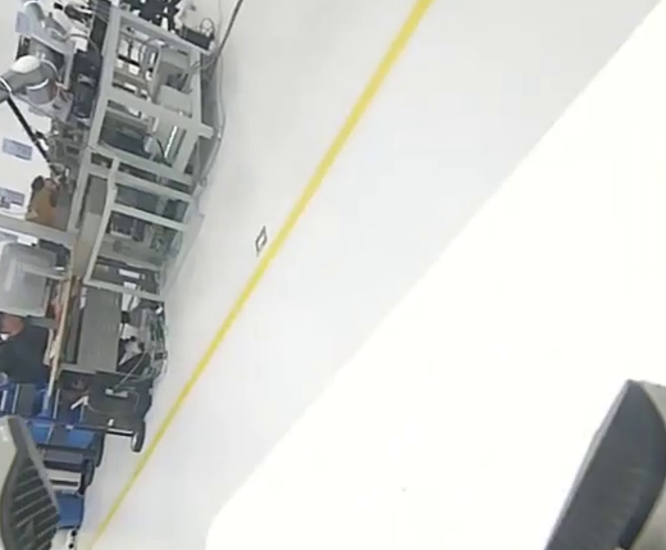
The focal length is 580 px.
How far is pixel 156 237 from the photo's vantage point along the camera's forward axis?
4.537 m

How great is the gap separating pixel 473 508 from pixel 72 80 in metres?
4.492

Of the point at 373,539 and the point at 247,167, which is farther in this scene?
the point at 247,167

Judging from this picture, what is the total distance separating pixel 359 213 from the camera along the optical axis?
2.176m

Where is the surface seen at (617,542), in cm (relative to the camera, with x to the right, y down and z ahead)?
(4.2, 4.0, 8.0)

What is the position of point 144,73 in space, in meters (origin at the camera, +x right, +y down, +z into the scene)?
(-1.390, -1.397, 4.406)

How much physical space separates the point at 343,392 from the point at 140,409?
3795 millimetres

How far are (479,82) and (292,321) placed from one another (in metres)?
1.145

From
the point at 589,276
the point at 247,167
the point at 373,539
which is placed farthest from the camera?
the point at 247,167

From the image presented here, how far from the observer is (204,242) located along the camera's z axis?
384.6 cm

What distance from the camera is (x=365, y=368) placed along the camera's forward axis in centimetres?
62.5

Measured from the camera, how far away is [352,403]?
627 mm

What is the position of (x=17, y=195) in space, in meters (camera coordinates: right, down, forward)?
(-2.612, -0.608, 4.746)

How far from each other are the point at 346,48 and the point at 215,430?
1872 millimetres

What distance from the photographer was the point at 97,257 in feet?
14.309

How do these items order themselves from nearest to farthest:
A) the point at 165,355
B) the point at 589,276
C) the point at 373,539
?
the point at 589,276 → the point at 373,539 → the point at 165,355

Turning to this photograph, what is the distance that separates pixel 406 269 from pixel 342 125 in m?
0.895

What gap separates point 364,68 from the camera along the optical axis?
2426mm

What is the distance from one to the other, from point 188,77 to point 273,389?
2917 millimetres

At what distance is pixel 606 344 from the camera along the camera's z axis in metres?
0.383

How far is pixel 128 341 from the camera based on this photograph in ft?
14.267
